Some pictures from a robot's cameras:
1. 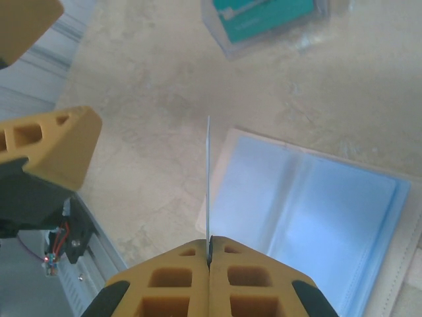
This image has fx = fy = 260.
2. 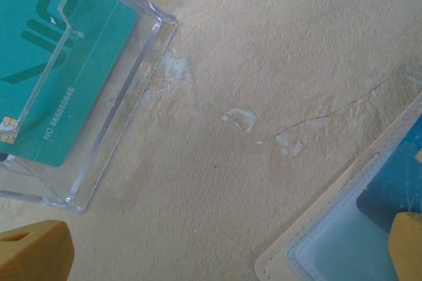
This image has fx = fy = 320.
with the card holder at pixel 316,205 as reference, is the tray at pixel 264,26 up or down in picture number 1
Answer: Up
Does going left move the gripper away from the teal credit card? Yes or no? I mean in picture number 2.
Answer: No
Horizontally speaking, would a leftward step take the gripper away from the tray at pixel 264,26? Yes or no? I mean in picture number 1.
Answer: Yes
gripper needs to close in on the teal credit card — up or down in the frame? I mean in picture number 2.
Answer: Up
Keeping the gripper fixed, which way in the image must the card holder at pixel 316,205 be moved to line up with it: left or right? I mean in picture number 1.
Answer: Left
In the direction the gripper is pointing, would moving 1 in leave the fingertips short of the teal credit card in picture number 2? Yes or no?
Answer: Yes
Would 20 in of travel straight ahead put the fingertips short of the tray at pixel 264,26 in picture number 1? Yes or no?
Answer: No
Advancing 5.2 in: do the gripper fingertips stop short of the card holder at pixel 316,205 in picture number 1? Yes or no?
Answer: No
